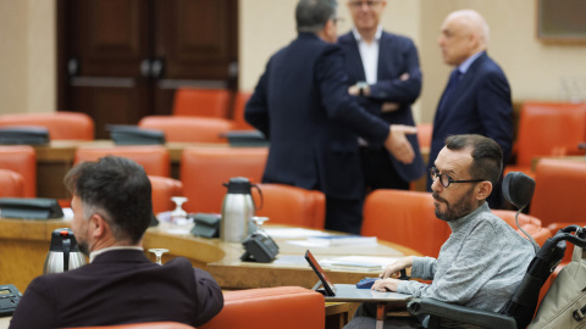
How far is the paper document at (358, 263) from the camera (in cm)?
577.1
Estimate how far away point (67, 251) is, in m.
5.003
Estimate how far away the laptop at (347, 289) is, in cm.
484.6
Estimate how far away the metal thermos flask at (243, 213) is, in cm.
680.3
